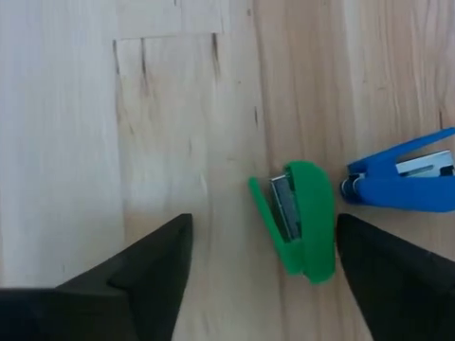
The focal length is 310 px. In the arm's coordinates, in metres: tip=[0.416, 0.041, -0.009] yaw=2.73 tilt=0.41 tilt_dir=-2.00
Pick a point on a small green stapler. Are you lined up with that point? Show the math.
Small green stapler: at (299, 220)
Going straight down, the gripper lands at: (267, 226)
Error right in the picture ≈ 0.009 m
Error up in the picture ≈ 0.004 m
Picture right, in the arm's axes = (cos(yaw), sin(yaw)) = (cos(2.73), sin(2.73)) = (-0.916, 0.400)
Picture up, in the arm's axes = (-sin(yaw), cos(yaw)) = (-0.400, -0.916)
Move = error right · picture right + error up · picture up = 0.009 · (-0.916, 0.400) + 0.004 · (-0.400, -0.916) = (-0.010, 0.000) m
Target = tip + move = (0.416, 0.041) + (-0.010, 0.000) = (0.406, 0.041) m
Length of the move = √((-0.010)² + 0.000²) = 0.010 m
Lined up (within 0.02 m)? 0.010 < 0.02, so yes
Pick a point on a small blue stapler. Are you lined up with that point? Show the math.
Small blue stapler: at (412, 180)
Going straight down, the gripper lands at: (267, 226)
Error right in the picture ≈ 0.047 m
Error up in the picture ≈ 0.016 m
Picture right, in the arm's axes = (cos(yaw), sin(yaw)) = (cos(2.73), sin(2.73)) = (-0.916, 0.400)
Picture up, in the arm's axes = (-sin(yaw), cos(yaw)) = (-0.400, -0.916)
Move = error right · picture right + error up · picture up = 0.047 · (-0.916, 0.400) + 0.016 · (-0.400, -0.916) = (-0.049, 0.004) m
Target = tip + move = (0.416, 0.041) + (-0.049, 0.004) = (0.367, 0.045) m
Length of the move = √((-0.049)² + 0.004²) = 0.049 m
Lined up (within 0.02 m)? 0.049 ≥ 0.02, so no
